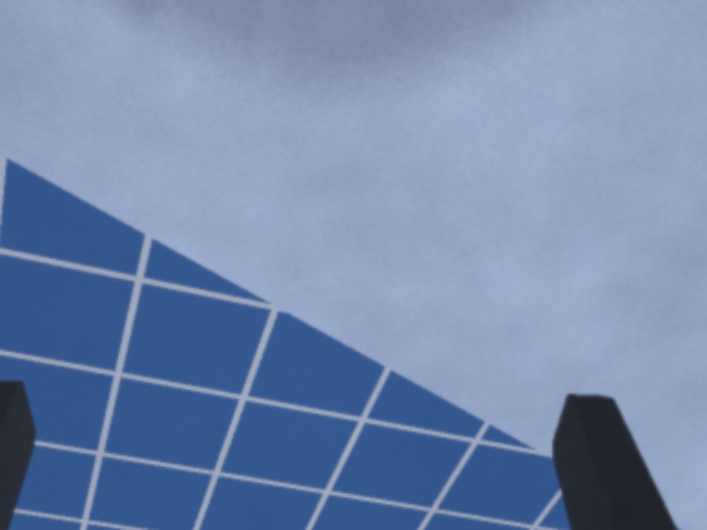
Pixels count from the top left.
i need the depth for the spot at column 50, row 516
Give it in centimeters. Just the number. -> 26.7
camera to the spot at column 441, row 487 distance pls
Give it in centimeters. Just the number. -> 26.6
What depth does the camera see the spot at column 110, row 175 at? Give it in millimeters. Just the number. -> 187
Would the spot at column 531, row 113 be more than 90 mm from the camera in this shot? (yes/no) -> Yes.
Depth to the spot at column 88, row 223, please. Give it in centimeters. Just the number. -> 19.6
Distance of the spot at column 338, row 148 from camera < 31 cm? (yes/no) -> Yes.
